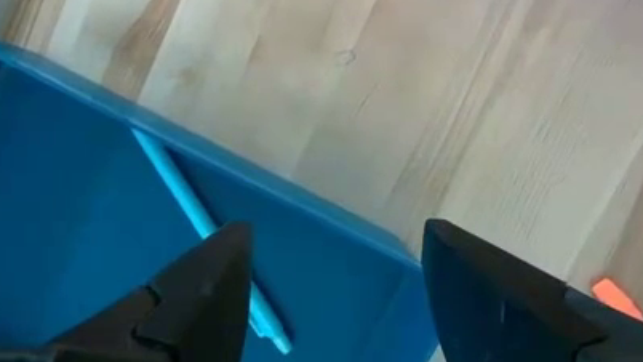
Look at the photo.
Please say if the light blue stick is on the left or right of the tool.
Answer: left
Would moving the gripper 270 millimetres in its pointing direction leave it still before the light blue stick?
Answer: no
